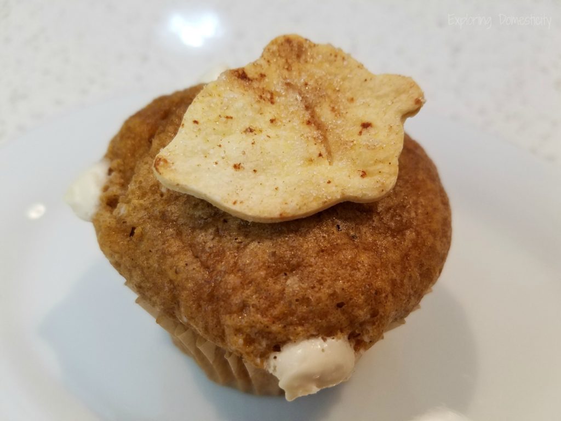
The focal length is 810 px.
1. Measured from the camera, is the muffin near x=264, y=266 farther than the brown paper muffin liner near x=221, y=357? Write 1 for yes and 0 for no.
0
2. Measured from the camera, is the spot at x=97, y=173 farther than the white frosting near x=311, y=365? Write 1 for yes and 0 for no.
1
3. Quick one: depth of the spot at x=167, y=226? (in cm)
Somewhere near 16.5 centimeters.
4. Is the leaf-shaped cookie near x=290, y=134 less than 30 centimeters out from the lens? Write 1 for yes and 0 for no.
1
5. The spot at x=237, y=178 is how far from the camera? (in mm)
Maybe 158 millimeters.
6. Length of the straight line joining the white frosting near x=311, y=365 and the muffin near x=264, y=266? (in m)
They're about 0.021 meters apart.
